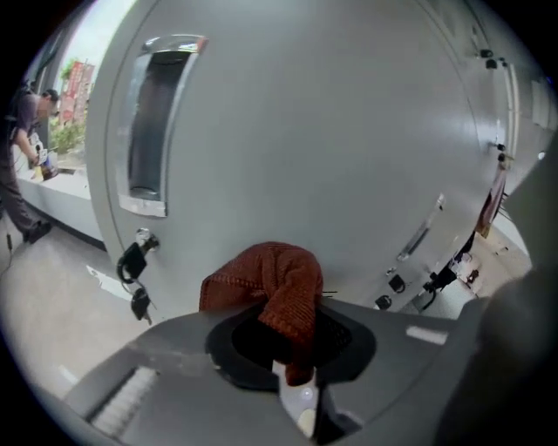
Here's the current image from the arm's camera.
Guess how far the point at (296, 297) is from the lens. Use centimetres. around 7.5 cm
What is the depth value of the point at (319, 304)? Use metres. around 0.079 m
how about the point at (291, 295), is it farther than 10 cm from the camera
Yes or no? no
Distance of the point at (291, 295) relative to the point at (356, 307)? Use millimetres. around 40 mm
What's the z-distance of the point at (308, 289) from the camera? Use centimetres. around 8.1 cm
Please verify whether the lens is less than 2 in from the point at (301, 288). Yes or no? no
